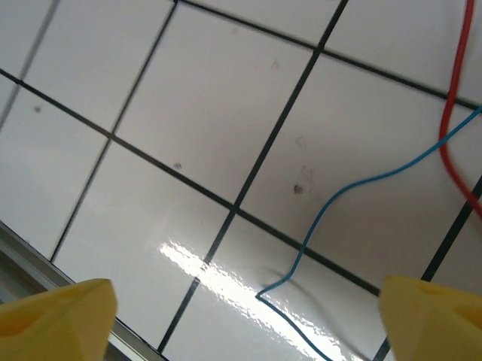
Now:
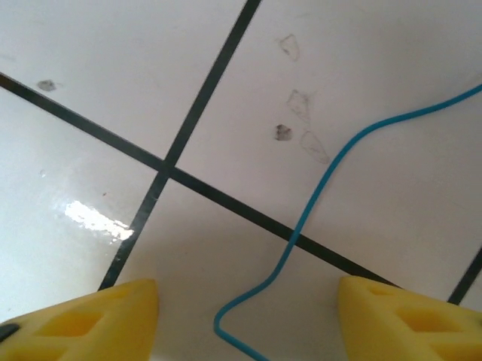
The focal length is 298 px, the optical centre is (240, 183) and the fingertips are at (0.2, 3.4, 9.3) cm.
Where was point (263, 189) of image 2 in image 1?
[287, 221]
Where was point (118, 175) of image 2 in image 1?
[210, 213]
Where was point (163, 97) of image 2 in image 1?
[234, 170]
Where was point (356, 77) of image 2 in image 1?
[339, 159]
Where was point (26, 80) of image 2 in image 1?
[168, 163]
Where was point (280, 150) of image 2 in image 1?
[296, 199]
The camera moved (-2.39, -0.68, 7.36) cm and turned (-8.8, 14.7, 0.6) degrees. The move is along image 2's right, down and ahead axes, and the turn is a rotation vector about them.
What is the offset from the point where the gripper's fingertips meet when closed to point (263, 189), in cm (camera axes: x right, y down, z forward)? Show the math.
Same point in image 1: (287, 221)
Lens distortion: small
With the camera's turn undone = (287, 221) rotated by (8.8, -14.7, -0.6) degrees = (210, 175)
Parallax in x = 210 - 263 = -53 px
Pixels from centre = 210 - 240 = -30 px
Depth = (focal length * move right - pixels from centre * move ahead) / parallax = (298 * (-2.39) - (-30) * 7.36) / (-53) = (-712.22 - (-220.8)) / (-53) = -491.42 / (-53) = 9.3 cm
Right of the camera = (x - centre x) * depth / focal length = (263 - 240) * 9.3 / 298 = 0.7 cm
Down from the camera = (y - centre y) * depth / focal length = (189 - 183) * 9.3 / 298 = 0.2 cm
Offset = (right, down, depth) - fingertips = (0.7, 0.2, 9.3) - (0.2, 3.4, 9.3) = (0.5, -3.2, 0.0) cm
Would the fingertips close on that exact spot? no
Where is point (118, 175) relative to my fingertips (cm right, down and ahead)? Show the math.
Same point in image 1: (210, 213)
Lens distortion: small
With the camera's turn undone = (210, 213) rotated by (8.8, -14.7, -0.6) degrees = (129, 168)
Parallax in x = 129 - 118 = 11 px
Pixels from centre = 129 - 240 = -111 px
Depth = (focal length * move right - pixels from centre * move ahead) / parallax = (298 * (-2.39) - (-111) * 7.36) / 11 = (-712.22 - (-816.96)) / 11 = 104.74 / 11 = 9.5 cm
Right of the camera = (x - centre x) * depth / focal length = (118 - 240) * 9.5 / 298 = -3.9 cm
Down from the camera = (y - centre y) * depth / focal length = (175 - 183) * 9.5 / 298 = -0.3 cm
Offset = (right, down, depth) - fingertips = (-3.9, -0.3, 9.5) - (0.2, 3.4, 9.3) = (-4.1, -3.7, 0.2) cm
Would the fingertips close on that exact spot? no
